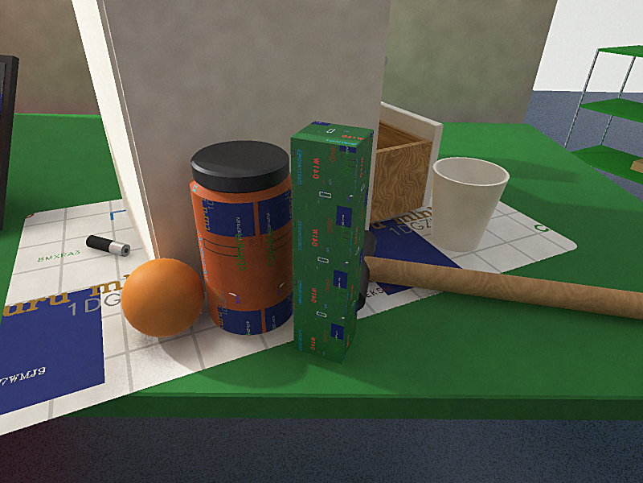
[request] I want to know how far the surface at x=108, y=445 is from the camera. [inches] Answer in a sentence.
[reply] The distance from the camera to the surface at x=108, y=445 comes out to 43in.
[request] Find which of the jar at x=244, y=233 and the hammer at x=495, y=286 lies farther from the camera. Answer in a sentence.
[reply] Comparing how far the jar at x=244, y=233 and the hammer at x=495, y=286 are from the camera, the farther is the hammer.
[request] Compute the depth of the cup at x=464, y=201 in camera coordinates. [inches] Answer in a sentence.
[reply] The estimated depth of the cup at x=464, y=201 from the camera is 18in.
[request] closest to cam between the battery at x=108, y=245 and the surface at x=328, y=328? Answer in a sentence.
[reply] For the battery at x=108, y=245 versus the surface at x=328, y=328, closer to the camera is the surface at x=328, y=328.
